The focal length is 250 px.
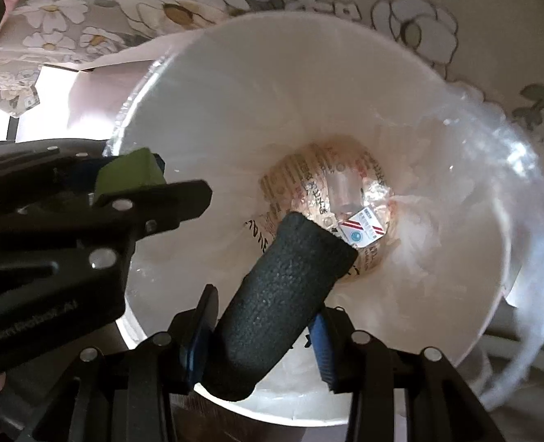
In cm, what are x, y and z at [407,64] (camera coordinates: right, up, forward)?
(5.9, 6.8, 8.1)

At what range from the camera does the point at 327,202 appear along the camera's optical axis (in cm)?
36.8

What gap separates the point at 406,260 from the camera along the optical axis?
8.53 inches

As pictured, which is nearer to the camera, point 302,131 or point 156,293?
point 156,293

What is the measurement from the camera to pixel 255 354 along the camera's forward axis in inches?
3.30

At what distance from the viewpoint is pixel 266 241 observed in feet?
1.109

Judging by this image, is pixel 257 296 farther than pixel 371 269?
No

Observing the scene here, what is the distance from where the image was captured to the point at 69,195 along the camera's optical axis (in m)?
0.096

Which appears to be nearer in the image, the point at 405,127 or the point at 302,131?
the point at 405,127

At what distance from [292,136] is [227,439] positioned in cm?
37.1

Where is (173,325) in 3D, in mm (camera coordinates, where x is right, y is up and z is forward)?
(-36, -38, 81)

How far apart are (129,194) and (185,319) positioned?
50 mm

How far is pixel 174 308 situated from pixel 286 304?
0.454 feet

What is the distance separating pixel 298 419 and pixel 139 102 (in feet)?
0.755

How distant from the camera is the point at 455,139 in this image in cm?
7.4

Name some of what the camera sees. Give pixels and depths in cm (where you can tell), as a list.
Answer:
- dark foam cylinder [283, 298]: 8.4 cm
- clear plastic liner [524, 192]

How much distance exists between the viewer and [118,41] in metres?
0.146

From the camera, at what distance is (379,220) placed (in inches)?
12.50
